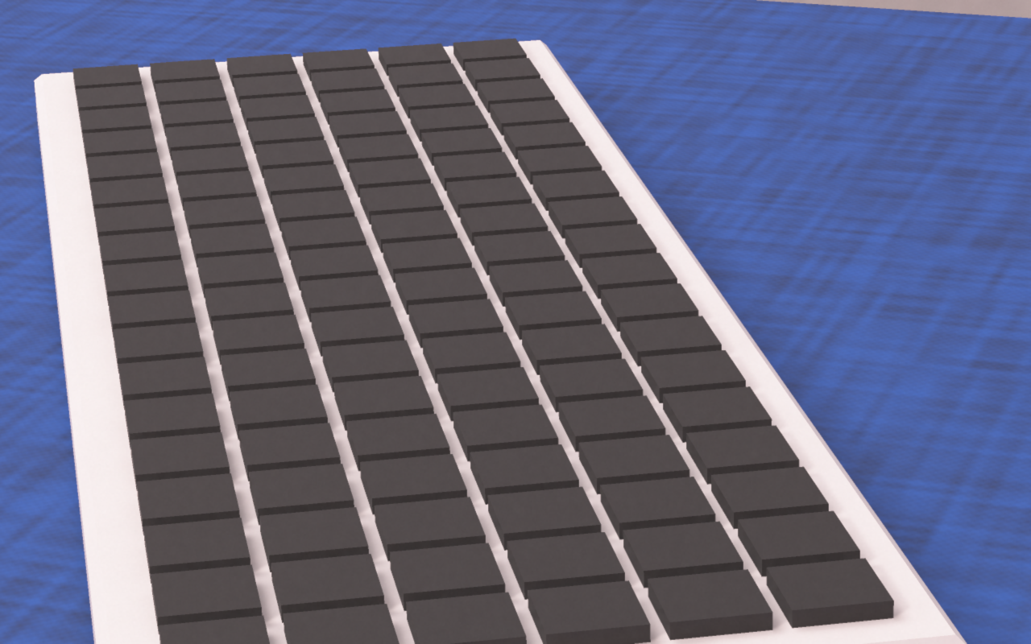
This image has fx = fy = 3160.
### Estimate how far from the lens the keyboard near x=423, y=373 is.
Around 0.586 m.

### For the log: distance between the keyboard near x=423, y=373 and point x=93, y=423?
About 0.062 m, straight-line.

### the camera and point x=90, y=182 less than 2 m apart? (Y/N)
Y

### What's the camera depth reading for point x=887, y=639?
Somewhere near 0.477 m.

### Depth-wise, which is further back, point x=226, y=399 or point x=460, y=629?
Point x=226, y=399 is deeper.

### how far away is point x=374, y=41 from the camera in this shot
Roughly 0.862 m.

